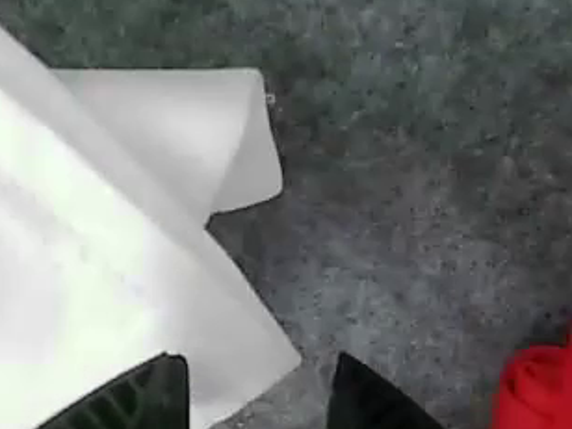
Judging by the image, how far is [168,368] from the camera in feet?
0.404

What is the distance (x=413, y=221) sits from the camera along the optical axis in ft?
0.534

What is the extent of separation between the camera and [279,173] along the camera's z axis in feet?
0.516

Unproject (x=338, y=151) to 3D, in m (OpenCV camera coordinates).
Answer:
(0.010, -0.012, 0.158)

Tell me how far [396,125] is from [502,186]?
0.024m

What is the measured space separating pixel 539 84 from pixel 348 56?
0.117 feet

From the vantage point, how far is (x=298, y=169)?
0.158 metres

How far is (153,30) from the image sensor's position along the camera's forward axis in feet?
0.487

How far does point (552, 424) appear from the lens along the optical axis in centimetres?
15.0

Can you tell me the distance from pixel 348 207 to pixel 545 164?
1.48 inches

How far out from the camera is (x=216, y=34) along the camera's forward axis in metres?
0.149

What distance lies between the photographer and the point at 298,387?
173 mm

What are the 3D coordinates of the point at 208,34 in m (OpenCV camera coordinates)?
(-0.014, -0.032, 0.149)

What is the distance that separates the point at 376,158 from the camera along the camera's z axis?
0.158 m

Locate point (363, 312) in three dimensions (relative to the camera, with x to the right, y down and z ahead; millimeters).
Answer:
(15, 20, 168)

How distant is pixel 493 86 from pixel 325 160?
3.3 cm
